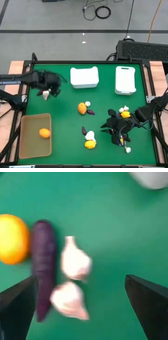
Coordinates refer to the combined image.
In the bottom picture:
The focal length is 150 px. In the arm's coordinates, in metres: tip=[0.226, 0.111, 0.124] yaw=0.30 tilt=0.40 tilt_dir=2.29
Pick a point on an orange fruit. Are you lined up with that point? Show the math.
Orange fruit: pixel (9, 238)
Going straight down, the gripper lands at: (88, 271)
Gap right in the picture ≈ -0.113 m
Gap up in the picture ≈ 0.050 m
Picture right, in the arm's axes = (cos(yaw), sin(yaw)) = (cos(0.30), sin(0.30)) = (0.955, 0.296)
Picture up, in the arm's axes = (-sin(yaw), cos(yaw)) = (-0.296, 0.955)
Move = gap right * picture right + gap up * picture up = -0.113 * (0.955, 0.296) + 0.050 * (-0.296, 0.955) = (-0.123, 0.014) m
New position = tip + move = (0.226, 0.111) + (-0.123, 0.014) = (0.103, 0.125) m
Length of the move = sqrt((-0.123)^2 + 0.014^2) = 0.124 m
Lined up (within 0.02 m)? 0.124 >= 0.02, so no
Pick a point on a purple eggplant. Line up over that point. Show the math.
Purple eggplant: pixel (43, 267)
Going straight down, the gripper lands at: (88, 271)
Gap right in the picture ≈ -0.064 m
Gap up in the picture ≈ 0.007 m
Picture right, in the arm's axes = (cos(yaw), sin(yaw)) = (cos(0.30), sin(0.30)) = (0.955, 0.296)
Picture up, in the arm's axes = (-sin(yaw), cos(yaw)) = (-0.296, 0.955)
Move = gap right * picture right + gap up * picture up = -0.064 * (0.955, 0.296) + 0.007 * (-0.296, 0.955) = (-0.063, -0.012) m
New position = tip + move = (0.226, 0.111) + (-0.063, -0.012) = (0.163, 0.099) m
Length of the move = sqrt((-0.063)^2 + (-0.012)^2) = 0.064 m
Lined up before moving (within 0.02 m)? 0.064 >= 0.02, so no
